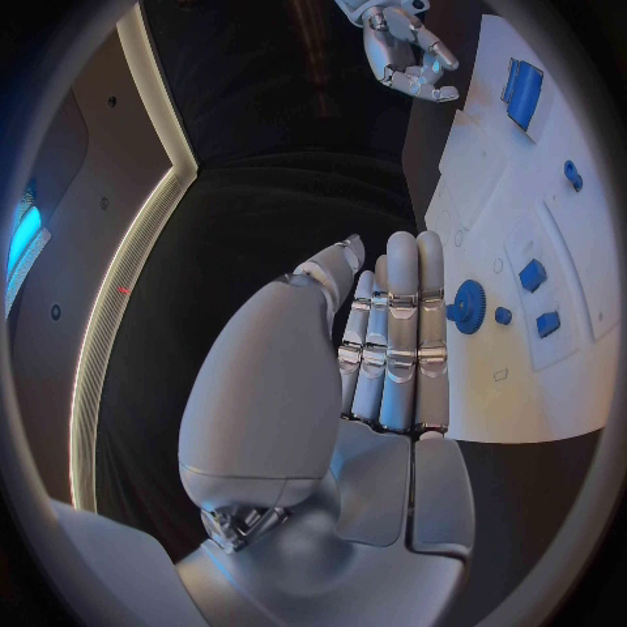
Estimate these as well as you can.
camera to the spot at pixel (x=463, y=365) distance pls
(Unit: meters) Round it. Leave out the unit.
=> 0.20
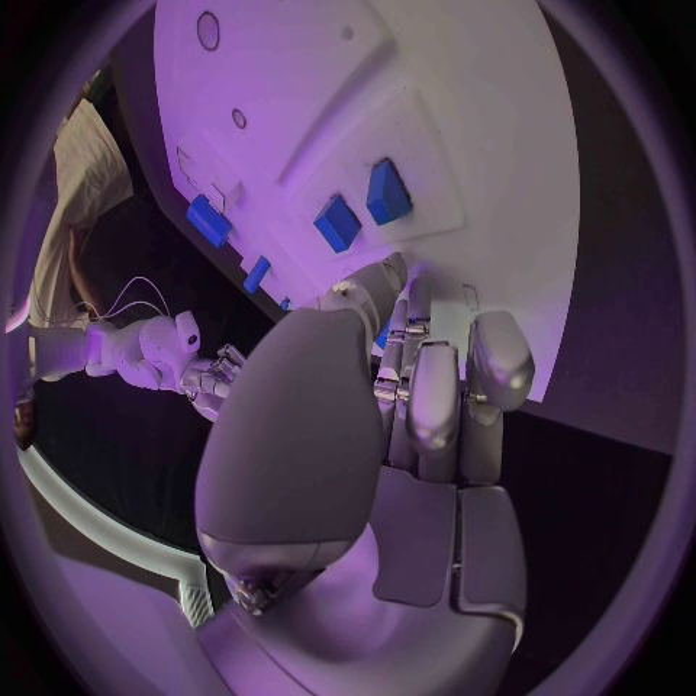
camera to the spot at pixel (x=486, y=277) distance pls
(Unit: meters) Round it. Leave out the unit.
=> 0.09
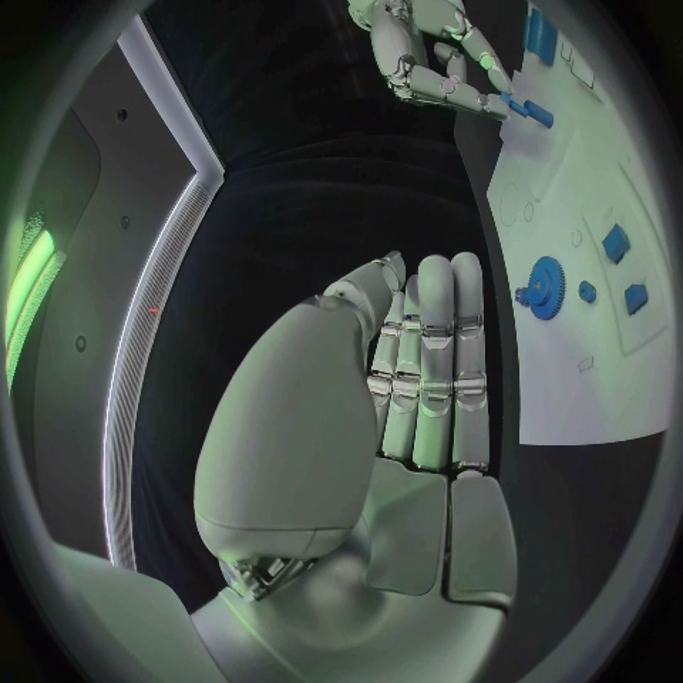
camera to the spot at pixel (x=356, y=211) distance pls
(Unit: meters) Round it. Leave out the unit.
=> 0.75
